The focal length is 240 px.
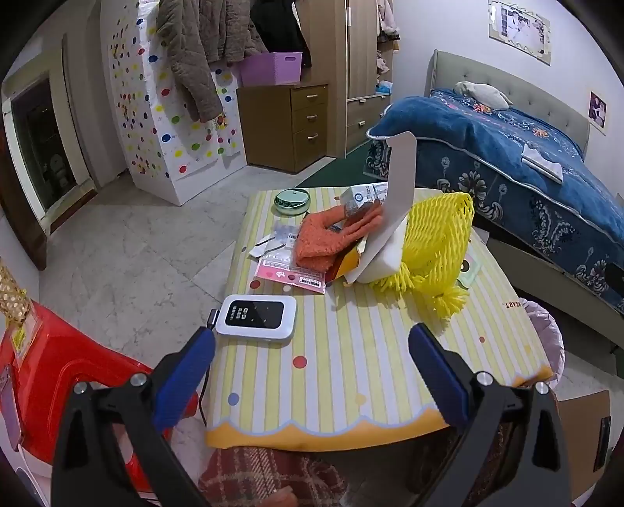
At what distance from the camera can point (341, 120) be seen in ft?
4.773

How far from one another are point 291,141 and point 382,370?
141.7 centimetres

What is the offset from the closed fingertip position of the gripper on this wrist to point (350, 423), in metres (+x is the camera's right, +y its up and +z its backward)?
(0.039, -0.124, -0.067)

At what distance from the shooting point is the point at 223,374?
239mm

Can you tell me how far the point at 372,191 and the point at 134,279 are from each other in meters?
1.094

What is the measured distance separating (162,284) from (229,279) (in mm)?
747

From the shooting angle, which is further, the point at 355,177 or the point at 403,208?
the point at 355,177

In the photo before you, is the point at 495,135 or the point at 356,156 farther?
the point at 356,156

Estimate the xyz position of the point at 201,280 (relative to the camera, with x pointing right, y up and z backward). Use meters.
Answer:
(-0.447, -0.069, -0.909)

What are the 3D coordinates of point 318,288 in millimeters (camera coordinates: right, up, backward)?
(9, -32, -315)

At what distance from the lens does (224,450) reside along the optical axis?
0.178m

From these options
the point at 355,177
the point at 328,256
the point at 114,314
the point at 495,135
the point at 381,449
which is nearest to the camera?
the point at 328,256

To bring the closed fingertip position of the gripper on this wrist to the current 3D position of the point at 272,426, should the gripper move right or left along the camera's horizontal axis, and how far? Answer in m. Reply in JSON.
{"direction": "left", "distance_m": 0.039}

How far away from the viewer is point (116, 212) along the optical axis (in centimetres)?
137.8

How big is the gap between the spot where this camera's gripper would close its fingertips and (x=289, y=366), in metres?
0.141

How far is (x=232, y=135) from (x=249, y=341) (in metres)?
1.553

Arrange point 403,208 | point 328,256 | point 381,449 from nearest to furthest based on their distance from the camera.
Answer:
point 403,208 → point 328,256 → point 381,449

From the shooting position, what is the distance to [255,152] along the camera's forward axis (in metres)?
1.542

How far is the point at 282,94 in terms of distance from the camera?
3.716 feet

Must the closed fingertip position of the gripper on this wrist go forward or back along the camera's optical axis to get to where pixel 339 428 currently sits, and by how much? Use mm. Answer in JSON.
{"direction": "forward", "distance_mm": 65}

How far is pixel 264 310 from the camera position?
277 mm

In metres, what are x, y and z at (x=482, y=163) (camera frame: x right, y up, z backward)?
(0.455, 0.265, -0.479)

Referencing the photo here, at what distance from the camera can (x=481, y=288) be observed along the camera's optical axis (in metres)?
0.309

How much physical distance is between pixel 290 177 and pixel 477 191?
1173 millimetres

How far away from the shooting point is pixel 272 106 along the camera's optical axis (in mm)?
1218

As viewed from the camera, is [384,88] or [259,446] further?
[384,88]

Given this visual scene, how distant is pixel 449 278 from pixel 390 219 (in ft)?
0.335
